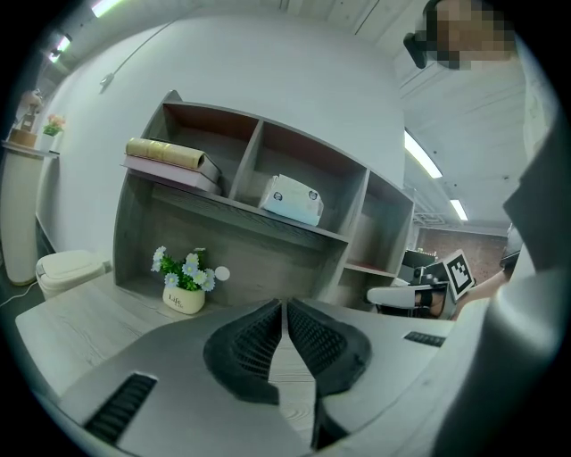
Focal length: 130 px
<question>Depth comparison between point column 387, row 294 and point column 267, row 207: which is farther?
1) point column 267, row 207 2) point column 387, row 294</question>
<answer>1</answer>
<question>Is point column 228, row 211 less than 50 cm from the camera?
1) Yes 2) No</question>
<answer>1</answer>
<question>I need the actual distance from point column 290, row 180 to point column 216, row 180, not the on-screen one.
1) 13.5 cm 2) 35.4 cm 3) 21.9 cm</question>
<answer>3</answer>
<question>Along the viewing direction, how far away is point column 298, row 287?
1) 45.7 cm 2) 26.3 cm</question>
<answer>1</answer>
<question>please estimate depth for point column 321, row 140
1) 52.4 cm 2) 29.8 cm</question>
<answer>2</answer>
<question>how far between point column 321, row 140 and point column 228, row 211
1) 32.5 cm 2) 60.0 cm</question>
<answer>1</answer>
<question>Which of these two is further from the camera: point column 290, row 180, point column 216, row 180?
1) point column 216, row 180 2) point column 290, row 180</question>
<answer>1</answer>
